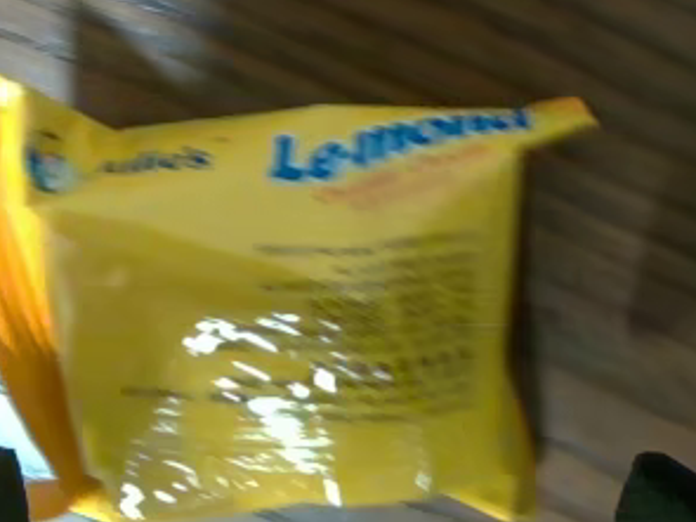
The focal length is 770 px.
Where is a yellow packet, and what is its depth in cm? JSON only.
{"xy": [239, 275], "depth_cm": 8.8}
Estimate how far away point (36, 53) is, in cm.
10.4
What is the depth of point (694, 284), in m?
0.11
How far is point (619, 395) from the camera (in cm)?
11.4
